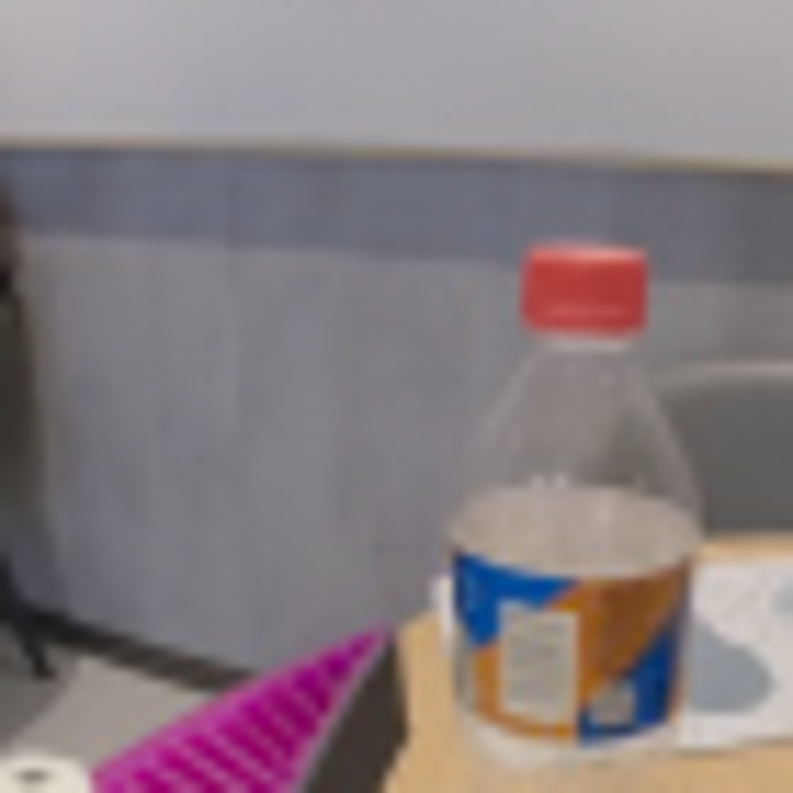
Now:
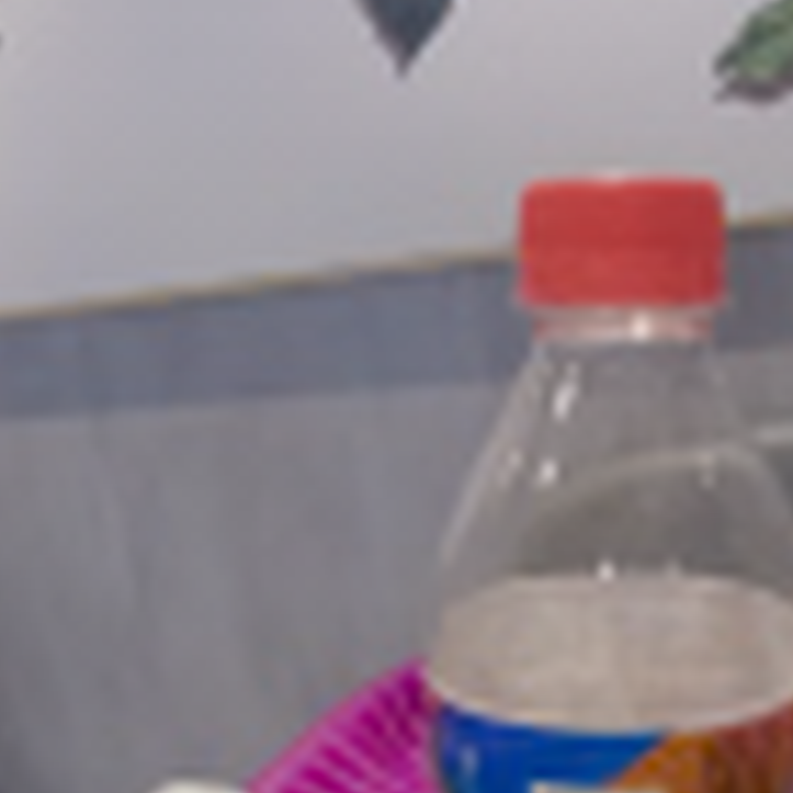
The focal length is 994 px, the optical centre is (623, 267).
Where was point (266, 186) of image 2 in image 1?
[427, 65]
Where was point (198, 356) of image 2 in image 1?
[338, 209]
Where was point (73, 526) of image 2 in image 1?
[192, 346]
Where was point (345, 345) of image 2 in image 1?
[477, 220]
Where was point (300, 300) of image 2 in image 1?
[442, 172]
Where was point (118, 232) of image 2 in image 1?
[281, 85]
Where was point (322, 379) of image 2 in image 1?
[451, 248]
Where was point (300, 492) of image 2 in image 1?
[411, 347]
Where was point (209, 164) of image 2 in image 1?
[377, 36]
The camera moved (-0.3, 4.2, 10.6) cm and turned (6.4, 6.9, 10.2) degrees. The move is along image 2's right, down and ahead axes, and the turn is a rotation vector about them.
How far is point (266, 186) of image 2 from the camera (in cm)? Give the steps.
Same point in image 1: (427, 65)
Lens distortion: too large to triangulate
Depth: about 130.0 cm
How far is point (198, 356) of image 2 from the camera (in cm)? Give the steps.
Same point in image 1: (338, 209)
Lens distortion: too large to triangulate
Depth: about 135.6 cm
